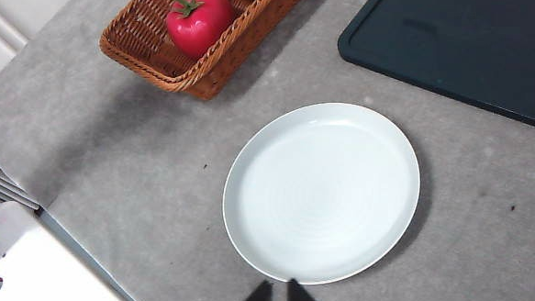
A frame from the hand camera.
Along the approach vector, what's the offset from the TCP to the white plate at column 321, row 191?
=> 0.262 metres ahead.
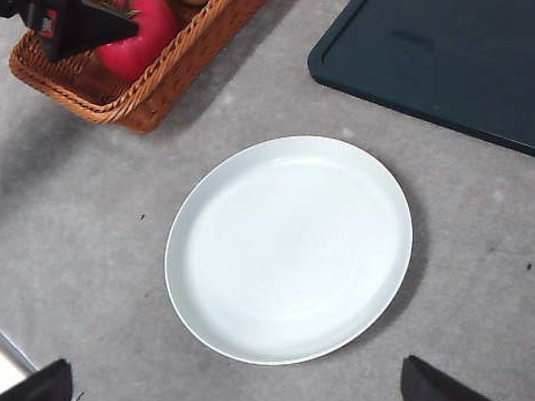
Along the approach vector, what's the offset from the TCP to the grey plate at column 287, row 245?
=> 0.263 metres ahead.
